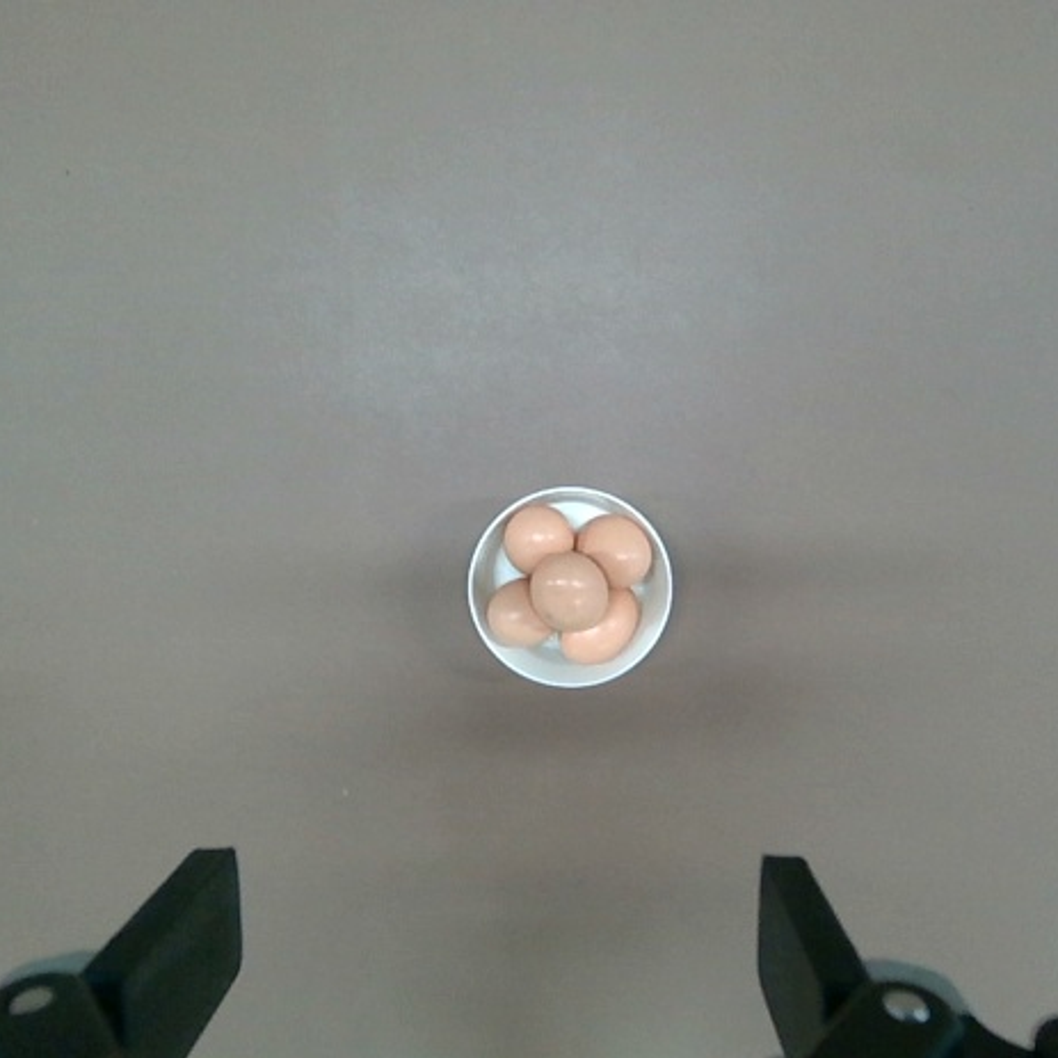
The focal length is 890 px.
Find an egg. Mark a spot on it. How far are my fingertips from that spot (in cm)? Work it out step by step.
Where the fingertips would meet: pixel (507, 874), depth ~ 16.4 cm
Egg: pixel (567, 583), depth ~ 49.5 cm
Ahead = object depth - fingertip depth = 49.5 - 16.4 = 33.1 cm
Right of the fingertips ~ 1.2 cm
Down from the fingertips ~ -4.2 cm
Straight-line distance = sqrt(ahead**2 + right**2 + down**2) = sqrt(33.1**2 + 1.2**2 + (-4.2)**2) = 33.4 cm
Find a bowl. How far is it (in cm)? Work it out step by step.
Pixel: (542, 663)
Opposite edges: (469, 587), (672, 587)
Size in the image = 672 - 469 = 203 px
Real size ~ 12.1 cm
Depth = focal length * real size / size in the image = 890 * 12.1 / 203 = 53.0 cm
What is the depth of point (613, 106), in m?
0.52
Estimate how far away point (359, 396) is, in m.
0.55
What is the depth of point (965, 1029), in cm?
10.2
